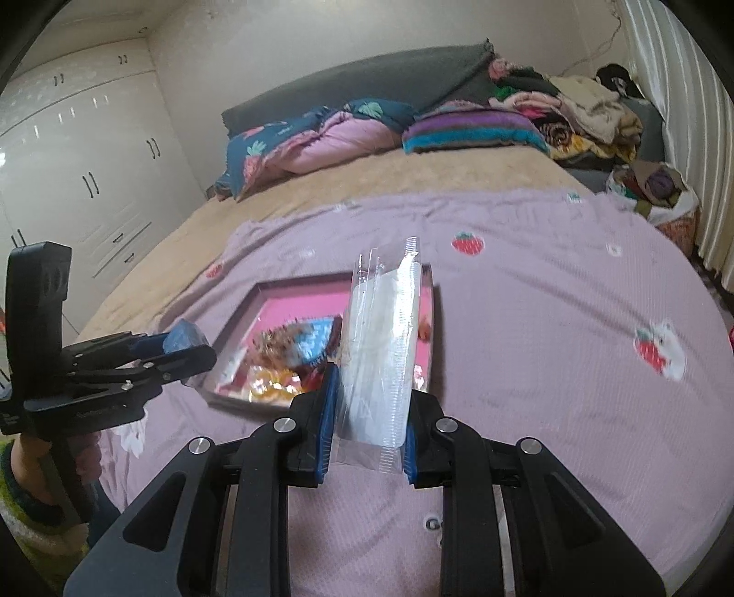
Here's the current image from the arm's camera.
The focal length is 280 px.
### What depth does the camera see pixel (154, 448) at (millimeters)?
approximately 287 mm

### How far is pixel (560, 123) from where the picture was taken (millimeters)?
approximately 1009 mm

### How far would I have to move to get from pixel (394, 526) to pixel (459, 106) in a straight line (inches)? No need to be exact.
approximately 57 in

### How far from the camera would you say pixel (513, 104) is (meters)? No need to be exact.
approximately 1.09 m

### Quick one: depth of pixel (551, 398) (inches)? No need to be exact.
approximately 9 in

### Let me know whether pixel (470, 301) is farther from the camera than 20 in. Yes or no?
no

